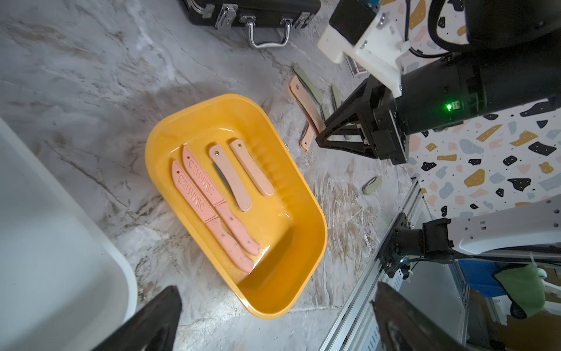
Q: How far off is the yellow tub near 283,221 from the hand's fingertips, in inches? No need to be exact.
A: 9 in
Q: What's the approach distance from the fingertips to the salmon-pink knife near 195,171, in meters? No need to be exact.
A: 0.17 m
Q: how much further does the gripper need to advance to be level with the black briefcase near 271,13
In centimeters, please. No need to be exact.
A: 38 cm
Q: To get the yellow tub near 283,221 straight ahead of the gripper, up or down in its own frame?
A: down
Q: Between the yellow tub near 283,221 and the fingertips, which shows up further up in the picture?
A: the yellow tub near 283,221
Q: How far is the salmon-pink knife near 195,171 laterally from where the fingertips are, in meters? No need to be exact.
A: 0.11 m to the left
